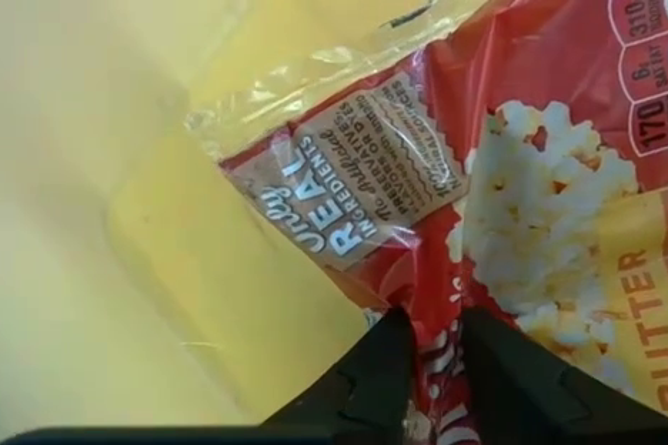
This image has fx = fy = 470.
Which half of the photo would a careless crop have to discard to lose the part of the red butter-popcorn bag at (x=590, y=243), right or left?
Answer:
right
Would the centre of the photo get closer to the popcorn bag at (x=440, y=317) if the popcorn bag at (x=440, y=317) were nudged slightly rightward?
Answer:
no
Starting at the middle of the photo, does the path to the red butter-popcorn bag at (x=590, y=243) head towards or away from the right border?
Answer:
towards
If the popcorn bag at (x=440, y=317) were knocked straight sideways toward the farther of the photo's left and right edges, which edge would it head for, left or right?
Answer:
left
